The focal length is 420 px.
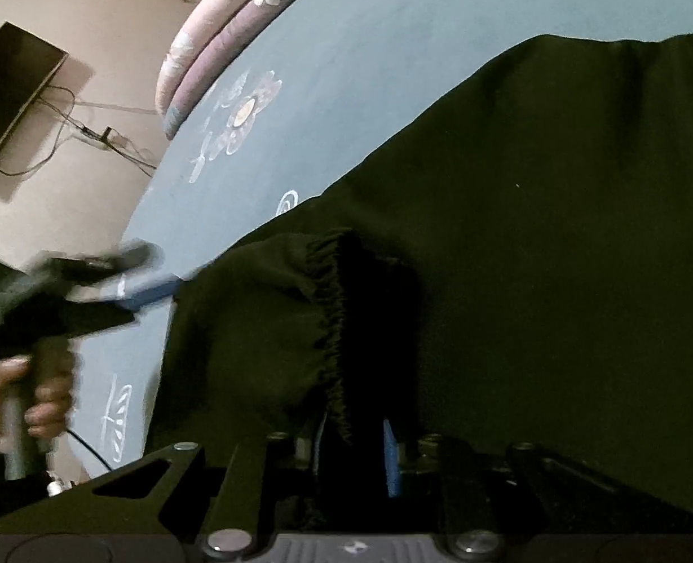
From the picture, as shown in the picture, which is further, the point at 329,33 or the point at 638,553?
the point at 329,33

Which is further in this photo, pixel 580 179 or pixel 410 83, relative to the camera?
pixel 410 83

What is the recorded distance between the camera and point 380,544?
55mm

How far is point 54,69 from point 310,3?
1526 mm

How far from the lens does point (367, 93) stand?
12.70 inches

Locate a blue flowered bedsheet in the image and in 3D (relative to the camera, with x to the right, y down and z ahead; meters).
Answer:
[369,48], at (0.021, -0.229, 0.367)

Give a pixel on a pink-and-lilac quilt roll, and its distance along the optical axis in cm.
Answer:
[220, 20], 96.3 cm

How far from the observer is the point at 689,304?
0.095 metres

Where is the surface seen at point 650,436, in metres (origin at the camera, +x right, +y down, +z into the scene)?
(0.087, 0.042, 0.091)

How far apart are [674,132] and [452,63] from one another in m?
0.174

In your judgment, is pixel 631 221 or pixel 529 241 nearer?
pixel 631 221

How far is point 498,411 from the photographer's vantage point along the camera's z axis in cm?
13.3

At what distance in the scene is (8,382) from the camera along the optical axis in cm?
24.8

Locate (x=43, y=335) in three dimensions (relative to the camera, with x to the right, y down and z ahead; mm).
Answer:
(-235, 35, 263)

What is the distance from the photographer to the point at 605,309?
0.385 ft

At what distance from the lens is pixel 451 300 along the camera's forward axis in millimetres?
166

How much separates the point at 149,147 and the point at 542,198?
204.2 cm

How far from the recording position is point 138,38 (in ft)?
6.006

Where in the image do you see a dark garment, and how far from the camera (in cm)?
(566, 272), 13.3 cm

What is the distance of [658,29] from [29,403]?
47.5 centimetres
